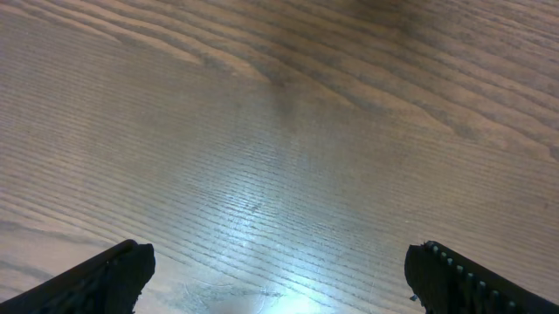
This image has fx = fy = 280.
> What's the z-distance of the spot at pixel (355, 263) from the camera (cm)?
25.6 cm
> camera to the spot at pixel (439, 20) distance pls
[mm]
229 mm
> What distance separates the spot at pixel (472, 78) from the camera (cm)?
23.2 cm
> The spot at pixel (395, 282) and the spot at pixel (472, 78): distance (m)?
0.188 m
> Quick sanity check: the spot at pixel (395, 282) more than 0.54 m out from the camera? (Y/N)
N
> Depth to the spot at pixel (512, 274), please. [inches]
9.8 in
